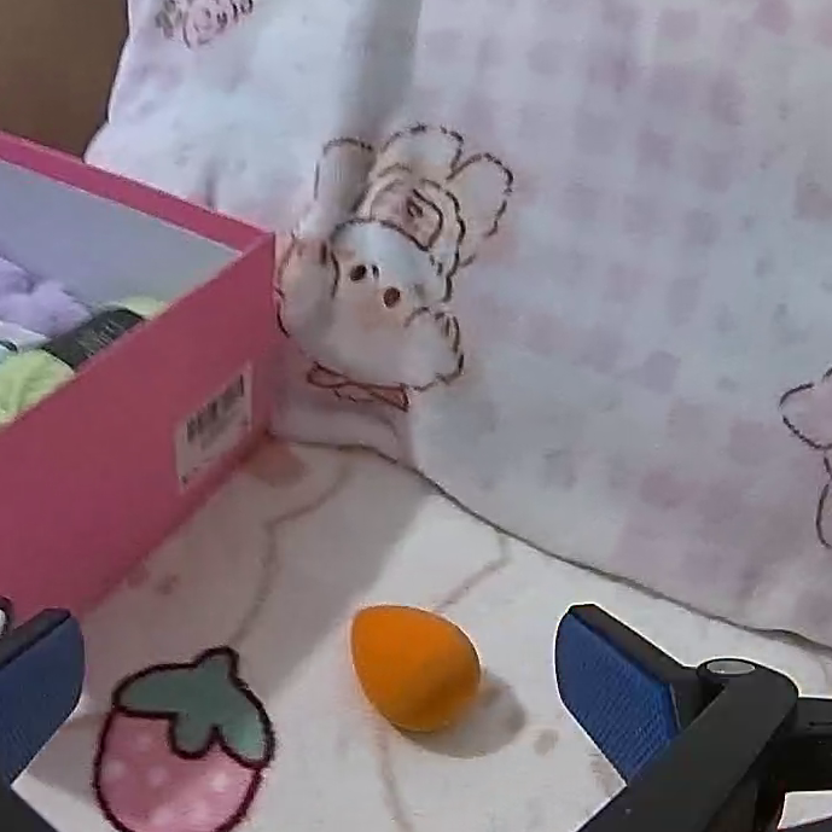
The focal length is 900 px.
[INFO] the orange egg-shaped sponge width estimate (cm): 4.4
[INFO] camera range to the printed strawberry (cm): 28.9
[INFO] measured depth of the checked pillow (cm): 31.8
